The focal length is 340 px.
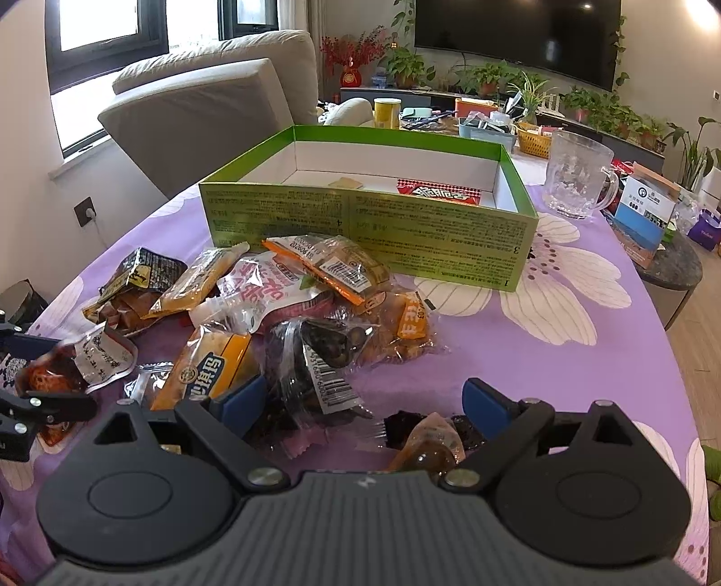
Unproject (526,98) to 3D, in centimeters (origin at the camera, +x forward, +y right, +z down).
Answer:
(101.7, 62.7, -77.8)

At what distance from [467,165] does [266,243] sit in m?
0.300

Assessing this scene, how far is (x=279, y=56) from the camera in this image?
56.5 cm

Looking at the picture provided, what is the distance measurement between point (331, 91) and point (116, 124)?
2.070m

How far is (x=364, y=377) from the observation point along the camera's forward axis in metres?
0.192

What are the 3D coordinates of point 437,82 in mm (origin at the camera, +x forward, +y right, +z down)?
(2110, 557, -1645)

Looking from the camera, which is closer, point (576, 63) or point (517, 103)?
point (517, 103)

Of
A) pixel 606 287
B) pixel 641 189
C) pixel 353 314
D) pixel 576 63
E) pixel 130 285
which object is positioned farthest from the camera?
pixel 576 63

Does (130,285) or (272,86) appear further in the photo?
(272,86)

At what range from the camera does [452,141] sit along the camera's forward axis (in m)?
0.369

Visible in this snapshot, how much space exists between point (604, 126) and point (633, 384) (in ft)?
8.873

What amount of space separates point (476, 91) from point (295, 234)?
2.443m

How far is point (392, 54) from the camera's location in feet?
6.535

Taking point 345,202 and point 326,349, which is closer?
point 326,349

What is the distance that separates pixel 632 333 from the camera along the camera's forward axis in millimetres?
213

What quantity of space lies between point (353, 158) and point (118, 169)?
115.9 centimetres

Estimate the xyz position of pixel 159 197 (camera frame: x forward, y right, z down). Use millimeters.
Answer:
(1291, -944, -474)

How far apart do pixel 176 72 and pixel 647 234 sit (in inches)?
46.67

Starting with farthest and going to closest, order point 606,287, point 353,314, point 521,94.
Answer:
point 521,94 > point 606,287 > point 353,314

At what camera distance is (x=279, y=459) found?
0.151 meters

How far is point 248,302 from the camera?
204 millimetres

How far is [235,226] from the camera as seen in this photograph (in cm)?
27.6

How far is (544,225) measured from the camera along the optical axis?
0.336 m
